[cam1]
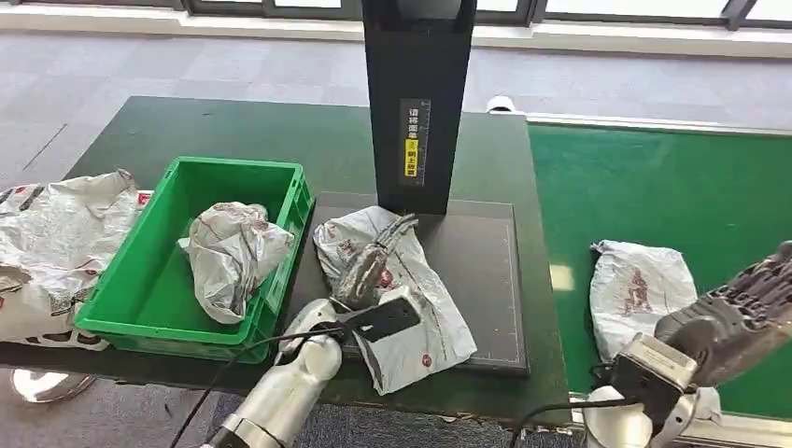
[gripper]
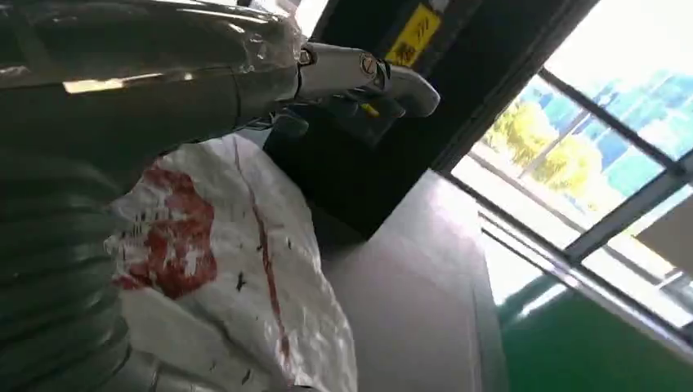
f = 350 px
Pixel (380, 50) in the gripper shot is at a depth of 25.5 centimetres.
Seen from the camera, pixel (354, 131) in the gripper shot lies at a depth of 28.7 centimetres.
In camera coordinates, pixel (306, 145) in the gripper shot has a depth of 30.3 centimetres.
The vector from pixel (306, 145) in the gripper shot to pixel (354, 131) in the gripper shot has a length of 4.5 centimetres.
